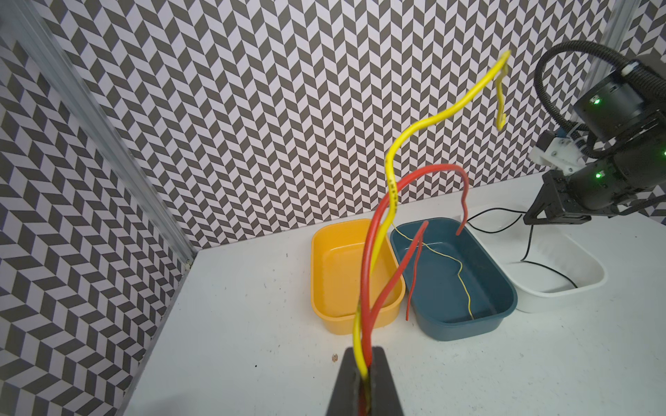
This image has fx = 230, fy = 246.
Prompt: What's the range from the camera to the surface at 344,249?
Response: Looks like 23.6 inches.

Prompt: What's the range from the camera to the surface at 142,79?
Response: Looks like 18.4 inches.

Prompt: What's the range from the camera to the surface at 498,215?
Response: Looks like 24.5 inches.

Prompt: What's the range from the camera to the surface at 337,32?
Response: Looks like 19.2 inches.

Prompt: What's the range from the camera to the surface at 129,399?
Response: Looks like 16.7 inches.

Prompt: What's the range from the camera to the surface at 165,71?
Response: Looks like 18.4 inches.

